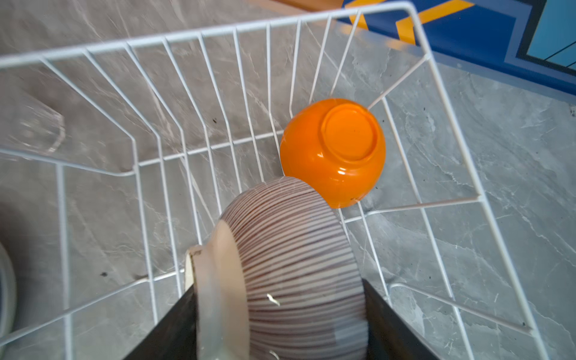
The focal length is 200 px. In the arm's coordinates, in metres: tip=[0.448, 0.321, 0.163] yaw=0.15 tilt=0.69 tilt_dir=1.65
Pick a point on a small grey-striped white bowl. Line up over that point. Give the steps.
Small grey-striped white bowl: pixel (289, 237)
Spot straight below the gripper: (278, 289)
Gap right in the picture: about 0.003 m
Gap up in the picture: about 0.024 m
Picture right, in the arm's axes = (cos(yaw), sin(yaw)) = (cos(0.15), sin(0.15)) = (0.989, 0.149)
Picture up, in the arm's axes = (-sin(yaw), cos(yaw)) = (-0.149, 0.989)
Move = gap right * picture right + gap up * picture up = 0.003 * (0.989, 0.149) + 0.024 * (-0.149, 0.989) = (-0.001, 0.024) m
Target = tip + move = (0.448, 0.321) + (-0.001, 0.024) = (0.447, 0.345) m
Length of the move = sqrt((-0.001)^2 + 0.024^2) = 0.024 m
Lined up before moving (within 0.02 m)? 0.024 >= 0.02, so no
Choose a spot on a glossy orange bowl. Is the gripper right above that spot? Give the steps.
Glossy orange bowl: pixel (333, 152)
Spot straight below the gripper: (278, 289)
Gap right in the picture: about 0.052 m
Gap up in the picture: about 0.086 m
Picture right, in the arm's axes = (cos(yaw), sin(yaw)) = (cos(0.15), sin(0.15)) = (0.989, 0.149)
Picture up, in the arm's axes = (-sin(yaw), cos(yaw)) = (-0.149, 0.989)
Move = gap right * picture right + gap up * picture up = 0.052 * (0.989, 0.149) + 0.086 * (-0.149, 0.989) = (0.039, 0.093) m
Target = tip + move = (0.448, 0.321) + (0.039, 0.093) = (0.487, 0.414) m
Length of the move = sqrt(0.039^2 + 0.093^2) = 0.101 m
Lined up (within 0.02 m)? 0.101 >= 0.02, so no
